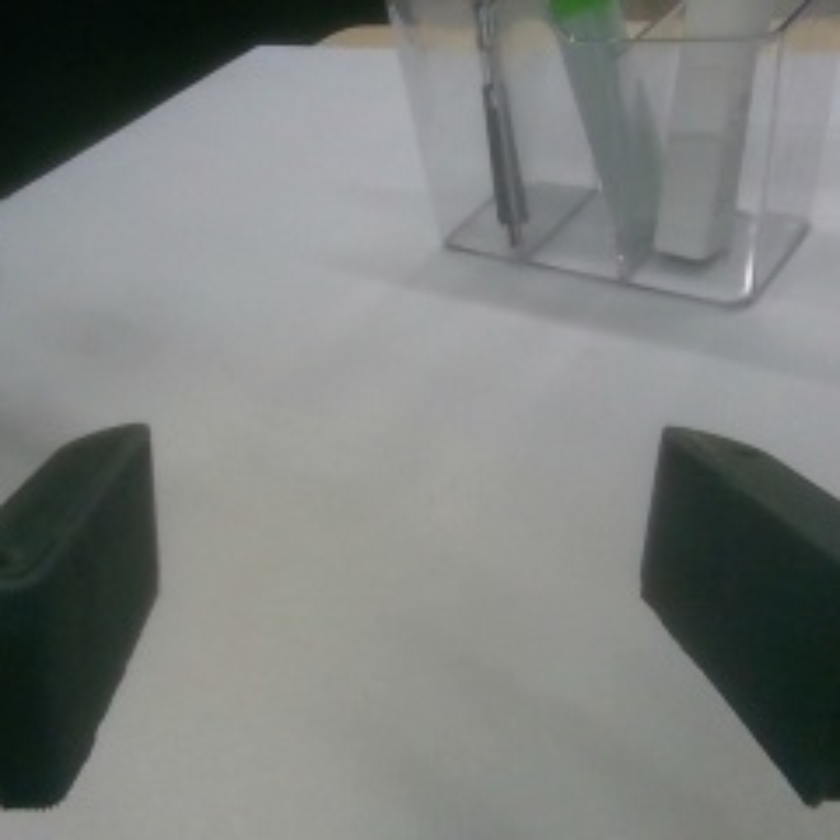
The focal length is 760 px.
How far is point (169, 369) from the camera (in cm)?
31.5
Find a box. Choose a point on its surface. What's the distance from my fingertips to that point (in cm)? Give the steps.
Where the fingertips would meet: pixel (391, 464), depth ~ 11.2 cm
Box: pixel (624, 113), depth ~ 23.1 cm
Ahead = object depth - fingertip depth = 23.1 - 11.2 = 11.9 cm
Right of the fingertips ~ 8.1 cm
Down from the fingertips ~ -10.0 cm
Total distance = sqrt(ahead**2 + right**2 + down**2) = sqrt(11.9**2 + 8.1**2 + (-10.0)**2) = 17.5 cm
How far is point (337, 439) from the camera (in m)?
0.255
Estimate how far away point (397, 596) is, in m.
0.204
